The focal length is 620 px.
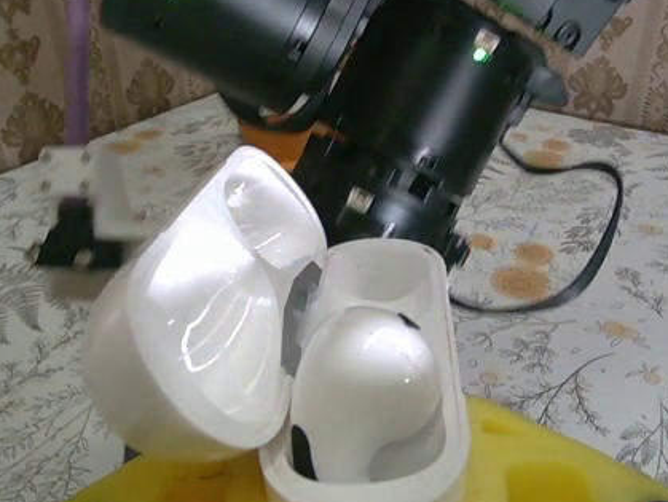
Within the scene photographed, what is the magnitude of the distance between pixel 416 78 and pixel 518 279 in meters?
0.267

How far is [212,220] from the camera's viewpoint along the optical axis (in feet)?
0.246

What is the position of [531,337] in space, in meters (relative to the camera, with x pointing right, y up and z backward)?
(0.117, -0.051, -0.366)

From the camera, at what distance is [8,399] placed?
0.331 meters

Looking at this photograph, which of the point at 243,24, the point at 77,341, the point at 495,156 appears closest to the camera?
the point at 243,24

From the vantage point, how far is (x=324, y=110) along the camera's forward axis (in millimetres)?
195

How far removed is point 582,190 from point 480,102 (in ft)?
1.266

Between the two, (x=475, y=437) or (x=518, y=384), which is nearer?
(x=475, y=437)

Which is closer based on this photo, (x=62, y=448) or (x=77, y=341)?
(x=62, y=448)

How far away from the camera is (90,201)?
0.202 m

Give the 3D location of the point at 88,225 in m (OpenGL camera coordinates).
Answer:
(-0.079, 0.008, -0.204)

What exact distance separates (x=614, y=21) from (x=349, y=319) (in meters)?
0.724

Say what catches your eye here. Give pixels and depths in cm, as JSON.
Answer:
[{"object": "open charging case", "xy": [206, 335], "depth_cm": 6.3}]

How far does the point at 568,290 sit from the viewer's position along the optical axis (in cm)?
39.1

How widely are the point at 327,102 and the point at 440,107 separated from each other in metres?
0.038

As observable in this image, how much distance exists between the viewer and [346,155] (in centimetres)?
19.0

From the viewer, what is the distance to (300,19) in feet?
0.536

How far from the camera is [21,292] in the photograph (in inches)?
16.15
